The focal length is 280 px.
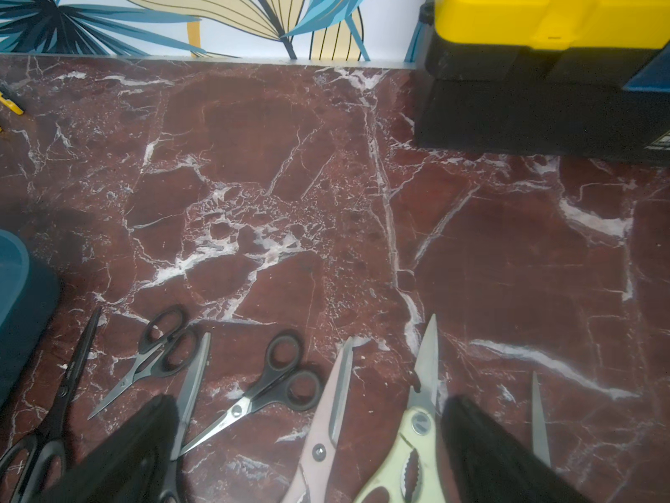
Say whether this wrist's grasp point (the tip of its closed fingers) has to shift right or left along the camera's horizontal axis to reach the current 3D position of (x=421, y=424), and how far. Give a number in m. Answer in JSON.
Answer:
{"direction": "right", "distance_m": 0.078}

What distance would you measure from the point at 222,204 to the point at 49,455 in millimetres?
268

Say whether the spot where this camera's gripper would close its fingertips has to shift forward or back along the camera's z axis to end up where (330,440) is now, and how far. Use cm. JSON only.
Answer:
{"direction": "forward", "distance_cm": 14.0}

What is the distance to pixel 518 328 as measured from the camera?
27.9cm

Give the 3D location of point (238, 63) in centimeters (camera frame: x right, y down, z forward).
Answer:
(-14.3, -25.8, 40.1)

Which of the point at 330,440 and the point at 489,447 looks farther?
the point at 330,440

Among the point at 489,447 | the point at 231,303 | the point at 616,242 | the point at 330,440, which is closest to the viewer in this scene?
the point at 489,447

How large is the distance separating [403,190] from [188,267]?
252 mm

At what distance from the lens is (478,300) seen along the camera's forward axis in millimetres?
287

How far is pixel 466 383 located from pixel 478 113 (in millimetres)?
235

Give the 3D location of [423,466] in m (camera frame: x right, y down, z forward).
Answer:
(0.068, 0.157, 0.231)

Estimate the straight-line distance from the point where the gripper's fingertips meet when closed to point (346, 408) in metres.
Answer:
0.177

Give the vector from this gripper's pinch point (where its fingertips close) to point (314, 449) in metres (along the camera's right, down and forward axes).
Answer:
(-0.009, 0.102, 0.138)

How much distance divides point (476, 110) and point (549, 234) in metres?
0.140

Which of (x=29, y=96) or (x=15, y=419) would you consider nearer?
(x=15, y=419)

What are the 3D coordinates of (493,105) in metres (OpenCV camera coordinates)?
(0.145, -0.127, 0.278)

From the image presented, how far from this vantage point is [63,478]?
0.185ft

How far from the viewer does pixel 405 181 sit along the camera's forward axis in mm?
332

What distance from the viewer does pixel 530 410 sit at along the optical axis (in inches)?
10.06

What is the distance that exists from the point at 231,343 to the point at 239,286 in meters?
0.053

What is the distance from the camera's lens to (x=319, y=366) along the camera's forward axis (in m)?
0.264

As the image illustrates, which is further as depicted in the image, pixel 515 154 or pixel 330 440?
pixel 515 154

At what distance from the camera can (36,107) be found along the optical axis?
1.227 ft

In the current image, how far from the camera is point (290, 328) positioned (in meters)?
0.275

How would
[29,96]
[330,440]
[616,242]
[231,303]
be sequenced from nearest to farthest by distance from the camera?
[330,440] → [231,303] → [616,242] → [29,96]

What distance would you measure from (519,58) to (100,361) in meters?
0.445

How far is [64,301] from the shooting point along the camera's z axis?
27.9 centimetres
